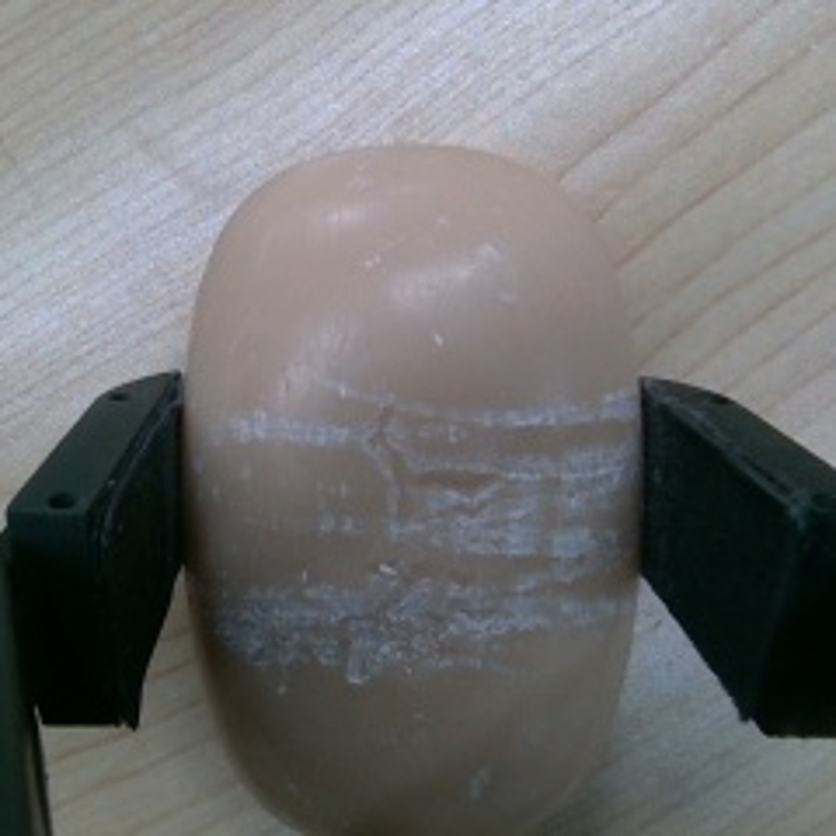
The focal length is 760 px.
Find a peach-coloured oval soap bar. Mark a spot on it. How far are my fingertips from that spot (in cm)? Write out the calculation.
Where the fingertips would meet: pixel (399, 461), depth ≈ 11.2 cm
Peach-coloured oval soap bar: pixel (409, 416), depth ≈ 7.4 cm
Forward = object depth - fingertip depth = 7.4 - 11.2 = -3.8 cm
Right of the fingertips ≈ -0.3 cm
Down from the fingertips ≈ -0.7 cm
Total distance = √(forward² + right² + down²) = √((-3.8)² + (-0.3)² + (-0.7)²) = 3.9 cm
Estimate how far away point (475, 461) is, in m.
0.07
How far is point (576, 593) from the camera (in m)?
0.08
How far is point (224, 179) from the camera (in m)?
0.11
